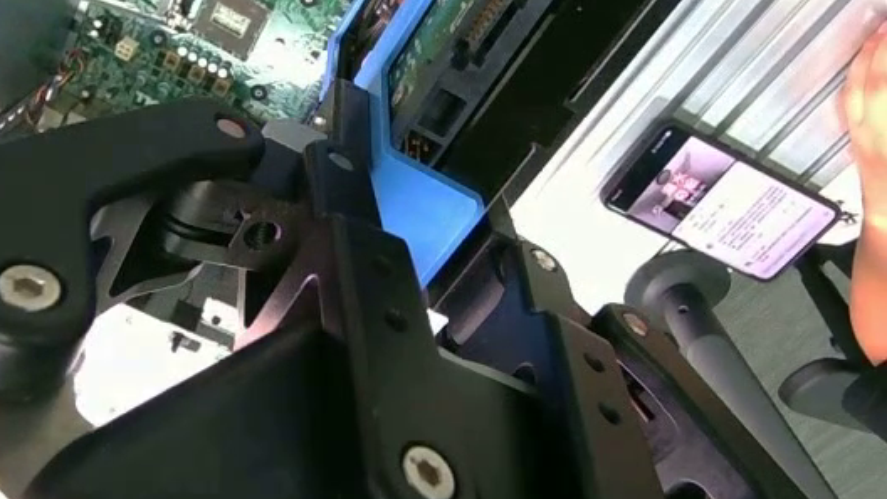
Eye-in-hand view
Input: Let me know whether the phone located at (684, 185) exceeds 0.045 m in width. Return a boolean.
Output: true
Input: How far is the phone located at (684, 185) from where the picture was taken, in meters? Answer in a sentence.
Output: Seen from the camera, the phone located at (684, 185) lies at a depth of 0.476 m.
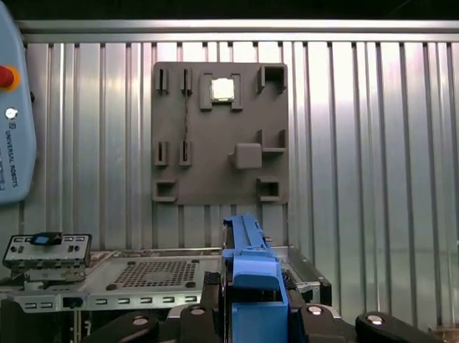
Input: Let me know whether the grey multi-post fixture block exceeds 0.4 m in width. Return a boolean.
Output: false
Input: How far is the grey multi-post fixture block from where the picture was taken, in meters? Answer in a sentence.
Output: Seen from the camera, the grey multi-post fixture block lies at a depth of 0.501 m.
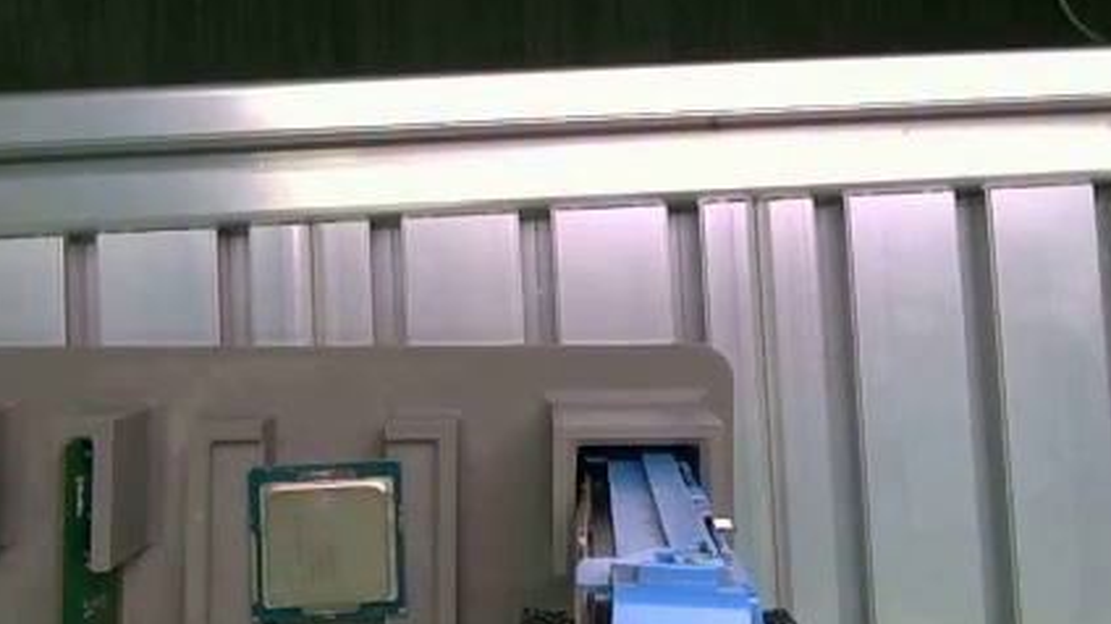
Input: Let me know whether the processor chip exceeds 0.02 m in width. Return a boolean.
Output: true
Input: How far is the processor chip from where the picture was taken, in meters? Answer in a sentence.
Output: Seen from the camera, the processor chip lies at a depth of 0.248 m.
